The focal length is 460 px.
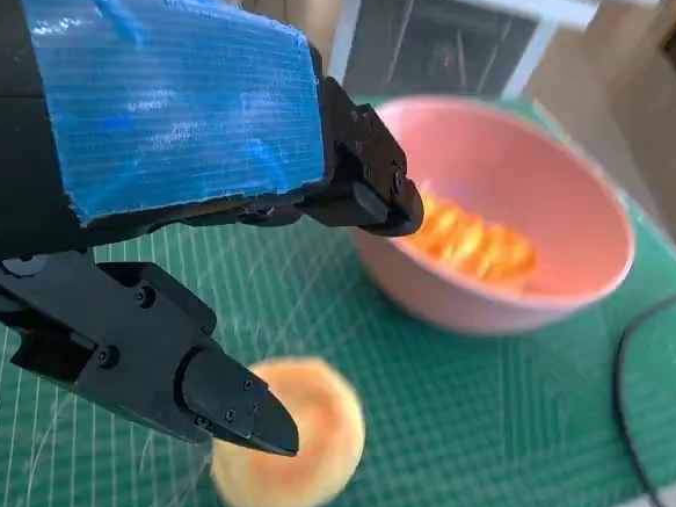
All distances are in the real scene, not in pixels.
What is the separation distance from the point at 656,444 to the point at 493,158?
23.4 centimetres

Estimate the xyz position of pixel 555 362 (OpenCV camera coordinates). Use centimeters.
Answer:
(16.0, 8.0, 33.5)

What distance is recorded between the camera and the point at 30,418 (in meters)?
0.239

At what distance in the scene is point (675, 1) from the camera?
2.581 meters

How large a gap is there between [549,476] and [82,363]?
0.964 feet

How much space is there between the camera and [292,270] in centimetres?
34.1

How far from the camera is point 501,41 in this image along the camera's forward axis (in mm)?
1252

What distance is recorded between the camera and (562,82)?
2.237 meters

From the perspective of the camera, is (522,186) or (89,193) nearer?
(89,193)

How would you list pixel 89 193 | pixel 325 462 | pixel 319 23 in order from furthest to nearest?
pixel 319 23
pixel 325 462
pixel 89 193

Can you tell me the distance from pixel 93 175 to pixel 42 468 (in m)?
0.242

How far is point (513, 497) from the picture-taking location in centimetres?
26.7

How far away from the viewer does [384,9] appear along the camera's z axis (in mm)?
1270

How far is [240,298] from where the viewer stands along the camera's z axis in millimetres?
316

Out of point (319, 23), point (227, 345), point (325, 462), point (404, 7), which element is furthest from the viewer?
point (319, 23)

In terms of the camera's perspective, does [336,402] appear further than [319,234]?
No

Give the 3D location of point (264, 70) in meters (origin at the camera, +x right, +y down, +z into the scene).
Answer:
(-0.011, -0.028, 0.070)

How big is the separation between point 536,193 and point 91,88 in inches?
14.32

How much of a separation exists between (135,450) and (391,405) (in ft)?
0.496

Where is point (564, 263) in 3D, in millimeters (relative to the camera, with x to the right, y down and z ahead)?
(165, 8, 334)

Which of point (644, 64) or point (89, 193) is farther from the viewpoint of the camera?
point (644, 64)

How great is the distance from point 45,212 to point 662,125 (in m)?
2.673

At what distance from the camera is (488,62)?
1.313 metres
